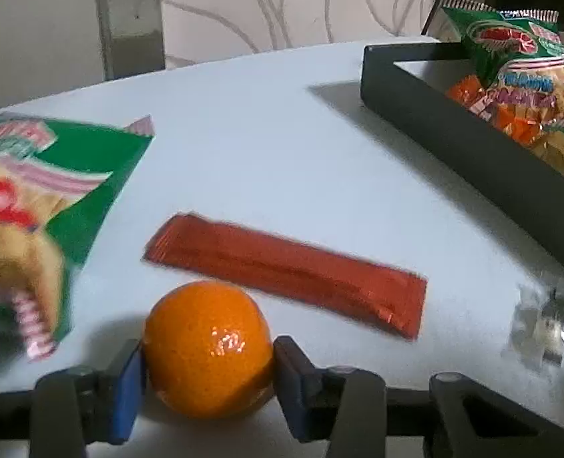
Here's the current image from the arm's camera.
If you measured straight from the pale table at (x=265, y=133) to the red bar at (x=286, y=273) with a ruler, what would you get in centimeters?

13.5 cm

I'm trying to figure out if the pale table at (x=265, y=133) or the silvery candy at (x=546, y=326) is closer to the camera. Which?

the silvery candy

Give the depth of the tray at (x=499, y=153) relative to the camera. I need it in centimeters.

25.0 cm

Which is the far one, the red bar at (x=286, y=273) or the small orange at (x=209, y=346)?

the red bar

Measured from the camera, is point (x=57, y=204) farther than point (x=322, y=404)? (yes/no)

yes

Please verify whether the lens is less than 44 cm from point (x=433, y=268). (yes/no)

yes

